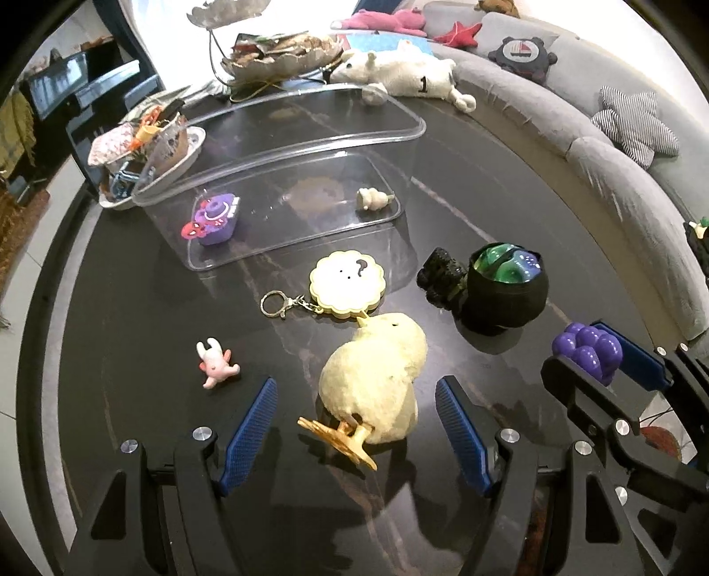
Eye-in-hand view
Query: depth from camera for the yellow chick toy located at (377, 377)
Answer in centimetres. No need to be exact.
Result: 13 centimetres.
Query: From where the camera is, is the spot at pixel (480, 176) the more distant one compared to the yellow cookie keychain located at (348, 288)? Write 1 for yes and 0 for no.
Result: 1
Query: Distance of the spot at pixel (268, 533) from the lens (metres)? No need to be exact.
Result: 0.13 metres.
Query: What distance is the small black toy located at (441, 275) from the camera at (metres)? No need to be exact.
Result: 0.20 metres.
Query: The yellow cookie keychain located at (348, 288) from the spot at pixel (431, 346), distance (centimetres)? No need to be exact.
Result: 7 centimetres.
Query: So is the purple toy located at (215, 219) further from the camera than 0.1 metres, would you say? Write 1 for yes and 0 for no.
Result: 1
